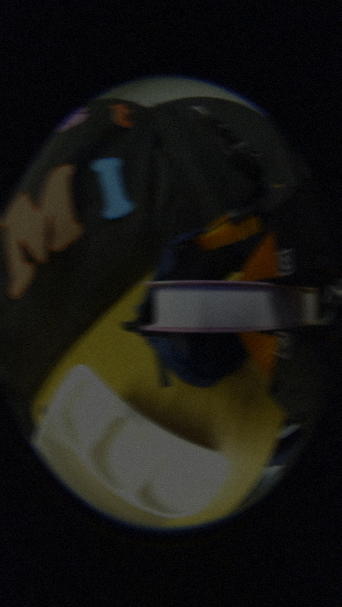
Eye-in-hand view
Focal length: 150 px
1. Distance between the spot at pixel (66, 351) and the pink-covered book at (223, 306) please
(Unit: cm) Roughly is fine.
The straight-line distance between the spot at pixel (66, 351) and the pink-covered book at (223, 306) is 65 cm.
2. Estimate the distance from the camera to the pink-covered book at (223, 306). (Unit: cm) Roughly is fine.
The image puts the pink-covered book at (223, 306) at a depth of 9 cm.
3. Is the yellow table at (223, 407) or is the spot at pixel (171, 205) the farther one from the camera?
Of the pair the yellow table at (223, 407) and the spot at pixel (171, 205), the one farther out is the spot at pixel (171, 205).
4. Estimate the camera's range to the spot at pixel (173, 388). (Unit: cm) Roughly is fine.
Seen from the camera, the spot at pixel (173, 388) lies at a depth of 29 cm.
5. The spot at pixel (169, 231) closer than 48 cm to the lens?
no
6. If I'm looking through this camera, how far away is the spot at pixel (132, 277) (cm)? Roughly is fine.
The depth at the spot at pixel (132, 277) is 66 cm.
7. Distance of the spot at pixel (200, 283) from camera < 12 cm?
yes
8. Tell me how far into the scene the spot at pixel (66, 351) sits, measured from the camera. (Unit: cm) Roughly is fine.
The distance from the camera to the spot at pixel (66, 351) is 43 cm.
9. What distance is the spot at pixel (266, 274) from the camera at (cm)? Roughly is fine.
The spot at pixel (266, 274) has a depth from the camera of 8 cm.
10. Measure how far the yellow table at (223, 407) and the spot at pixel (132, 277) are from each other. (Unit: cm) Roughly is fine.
The actual distance between the yellow table at (223, 407) and the spot at pixel (132, 277) is close to 62 cm.
